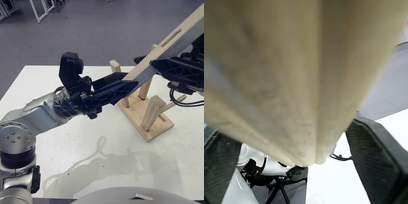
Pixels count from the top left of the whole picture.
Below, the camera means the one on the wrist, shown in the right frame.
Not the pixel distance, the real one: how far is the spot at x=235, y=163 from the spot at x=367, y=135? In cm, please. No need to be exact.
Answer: Looks like 8 centimetres.
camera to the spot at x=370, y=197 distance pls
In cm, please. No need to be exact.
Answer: 7 centimetres or so.
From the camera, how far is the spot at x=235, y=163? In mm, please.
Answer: I'd say 72 millimetres.
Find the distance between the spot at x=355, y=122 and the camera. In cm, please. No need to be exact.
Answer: Looks like 8 centimetres.
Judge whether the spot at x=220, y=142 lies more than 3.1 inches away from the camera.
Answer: no
